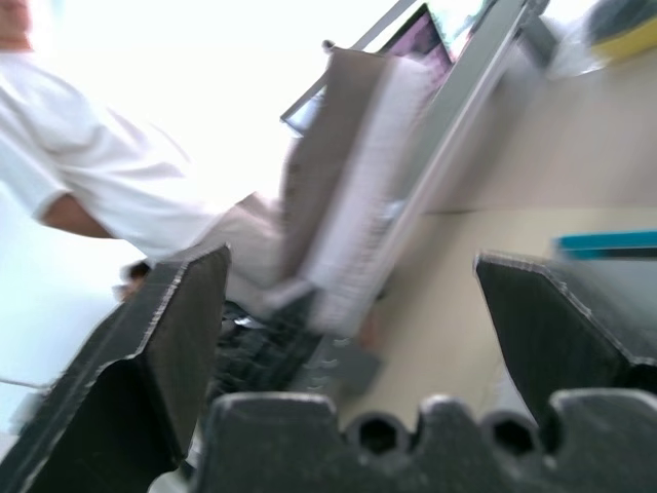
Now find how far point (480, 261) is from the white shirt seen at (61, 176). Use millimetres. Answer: roughly 1022 millimetres
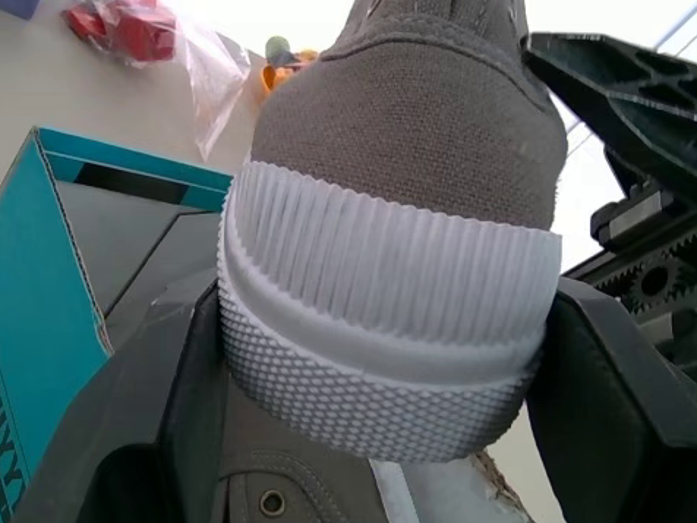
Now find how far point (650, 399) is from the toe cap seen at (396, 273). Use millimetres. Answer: roughly 32 millimetres
